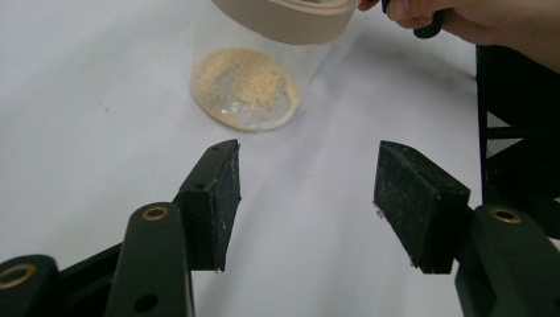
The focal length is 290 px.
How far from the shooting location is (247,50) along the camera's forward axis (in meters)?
0.121

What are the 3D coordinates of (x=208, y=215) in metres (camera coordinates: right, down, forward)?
(-0.018, 0.015, 0.073)

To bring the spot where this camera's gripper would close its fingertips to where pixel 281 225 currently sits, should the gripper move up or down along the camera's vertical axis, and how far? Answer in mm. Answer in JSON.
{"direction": "down", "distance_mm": 37}

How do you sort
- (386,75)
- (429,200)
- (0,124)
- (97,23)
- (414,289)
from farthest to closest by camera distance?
1. (386,75)
2. (97,23)
3. (414,289)
4. (0,124)
5. (429,200)

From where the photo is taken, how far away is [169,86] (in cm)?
19.3

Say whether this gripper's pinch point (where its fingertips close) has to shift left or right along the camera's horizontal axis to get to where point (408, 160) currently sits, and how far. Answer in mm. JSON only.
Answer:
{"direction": "right", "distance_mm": 29}

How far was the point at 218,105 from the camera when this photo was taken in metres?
0.167

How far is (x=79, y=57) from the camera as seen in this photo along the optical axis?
182 mm

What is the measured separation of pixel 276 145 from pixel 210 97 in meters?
0.056

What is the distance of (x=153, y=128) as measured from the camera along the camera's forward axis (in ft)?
0.569

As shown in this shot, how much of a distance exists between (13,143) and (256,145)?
129 mm

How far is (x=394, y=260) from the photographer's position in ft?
0.595

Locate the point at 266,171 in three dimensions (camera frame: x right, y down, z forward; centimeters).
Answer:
(-0.9, 0.8, 18.4)

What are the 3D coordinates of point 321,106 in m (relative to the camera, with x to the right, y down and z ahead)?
(0.033, -0.042, 0.230)

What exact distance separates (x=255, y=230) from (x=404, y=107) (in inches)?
7.31

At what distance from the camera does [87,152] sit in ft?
0.507

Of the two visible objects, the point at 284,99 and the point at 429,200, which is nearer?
the point at 429,200

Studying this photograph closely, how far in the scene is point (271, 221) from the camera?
0.553ft

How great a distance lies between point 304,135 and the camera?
209 mm

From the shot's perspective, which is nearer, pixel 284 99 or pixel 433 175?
pixel 433 175

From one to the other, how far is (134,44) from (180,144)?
0.288ft

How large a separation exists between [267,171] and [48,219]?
11.5 centimetres

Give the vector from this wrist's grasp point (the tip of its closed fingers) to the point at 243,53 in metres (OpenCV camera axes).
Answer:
(-0.026, -0.047, 0.012)

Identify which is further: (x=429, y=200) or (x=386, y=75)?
(x=386, y=75)

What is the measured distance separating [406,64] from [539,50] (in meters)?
0.107

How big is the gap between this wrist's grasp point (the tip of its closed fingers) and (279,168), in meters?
0.078

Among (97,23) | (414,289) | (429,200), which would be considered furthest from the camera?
(97,23)
